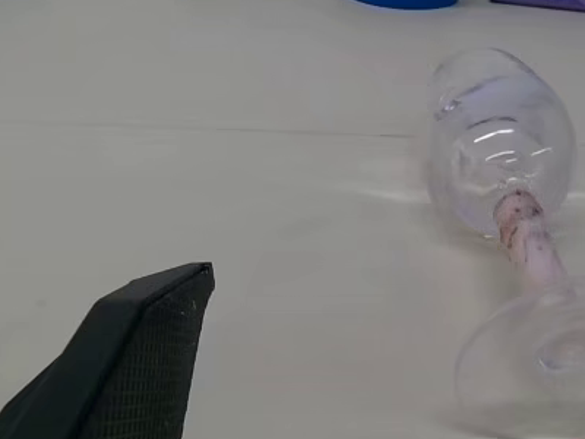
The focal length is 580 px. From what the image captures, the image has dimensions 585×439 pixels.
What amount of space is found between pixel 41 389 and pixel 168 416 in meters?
0.020

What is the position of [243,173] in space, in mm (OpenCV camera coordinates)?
(-24, -23, 292)

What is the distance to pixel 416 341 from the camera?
7.71 inches

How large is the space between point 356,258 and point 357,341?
0.046 m

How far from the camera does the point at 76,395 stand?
6.4 centimetres

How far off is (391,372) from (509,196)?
0.280 feet

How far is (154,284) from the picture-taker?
89 millimetres

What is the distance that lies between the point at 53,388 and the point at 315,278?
0.536 ft

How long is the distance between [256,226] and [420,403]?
11.2 centimetres

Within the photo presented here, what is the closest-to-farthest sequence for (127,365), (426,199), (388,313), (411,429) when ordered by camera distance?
1. (127,365)
2. (411,429)
3. (388,313)
4. (426,199)

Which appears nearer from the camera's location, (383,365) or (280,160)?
(383,365)

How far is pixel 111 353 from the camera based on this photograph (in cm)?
6.9

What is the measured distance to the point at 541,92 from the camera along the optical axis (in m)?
0.229

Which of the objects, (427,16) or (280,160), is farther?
(427,16)

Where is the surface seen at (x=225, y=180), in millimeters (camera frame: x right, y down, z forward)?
(-32, -19, 287)

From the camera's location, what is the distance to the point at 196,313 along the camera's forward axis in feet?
0.318

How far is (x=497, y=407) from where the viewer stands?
0.566ft

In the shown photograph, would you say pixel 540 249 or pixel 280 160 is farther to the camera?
pixel 280 160

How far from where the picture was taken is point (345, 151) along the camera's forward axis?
311mm

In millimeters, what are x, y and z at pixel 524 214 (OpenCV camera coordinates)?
(87, -2, 210)

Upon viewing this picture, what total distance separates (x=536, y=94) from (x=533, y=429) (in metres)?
0.133

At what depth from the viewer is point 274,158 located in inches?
12.02

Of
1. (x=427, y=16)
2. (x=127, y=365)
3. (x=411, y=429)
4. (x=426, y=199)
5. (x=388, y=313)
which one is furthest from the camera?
(x=427, y=16)
